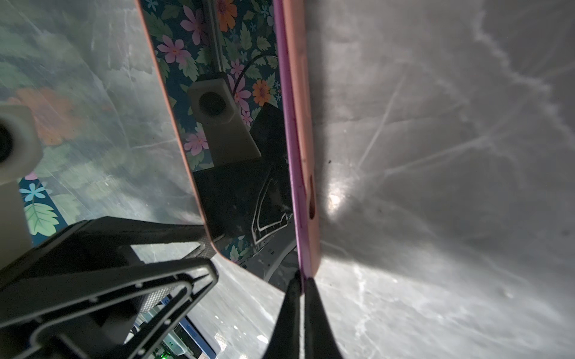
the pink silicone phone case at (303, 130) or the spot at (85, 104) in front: The pink silicone phone case at (303, 130).
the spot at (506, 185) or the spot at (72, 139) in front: The spot at (506, 185).
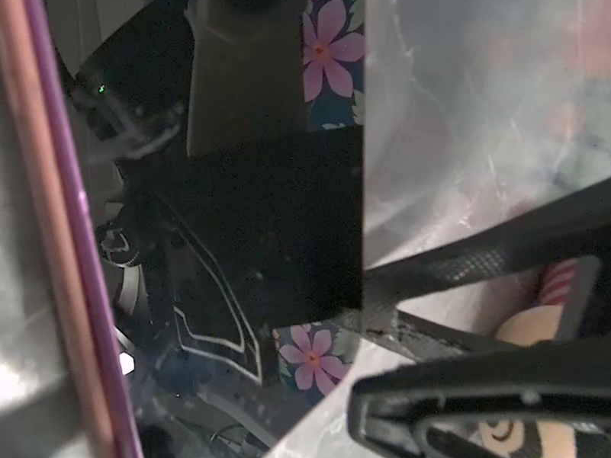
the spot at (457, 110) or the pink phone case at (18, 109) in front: The pink phone case at (18, 109).
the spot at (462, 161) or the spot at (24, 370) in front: The spot at (24, 370).
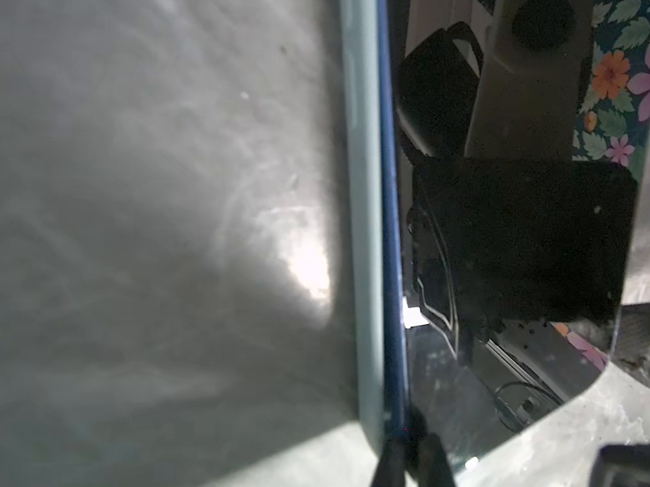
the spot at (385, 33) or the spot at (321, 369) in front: The spot at (385, 33).
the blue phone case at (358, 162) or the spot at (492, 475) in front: The blue phone case at (358, 162).
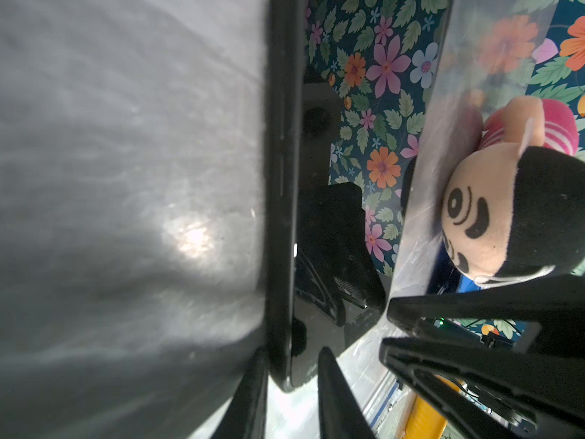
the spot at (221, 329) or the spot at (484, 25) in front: The spot at (221, 329).
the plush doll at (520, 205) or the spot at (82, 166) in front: The spot at (82, 166).
